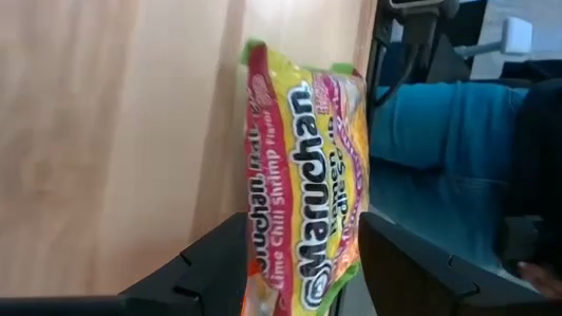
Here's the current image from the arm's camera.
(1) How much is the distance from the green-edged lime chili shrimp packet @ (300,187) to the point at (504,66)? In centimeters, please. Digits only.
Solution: 121.1
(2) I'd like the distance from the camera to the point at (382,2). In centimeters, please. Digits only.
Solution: 26.5
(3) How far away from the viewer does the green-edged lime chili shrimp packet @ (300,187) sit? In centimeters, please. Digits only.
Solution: 14.0
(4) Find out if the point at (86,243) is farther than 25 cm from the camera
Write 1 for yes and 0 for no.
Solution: 0
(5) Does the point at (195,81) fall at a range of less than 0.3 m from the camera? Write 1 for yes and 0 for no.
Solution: 1
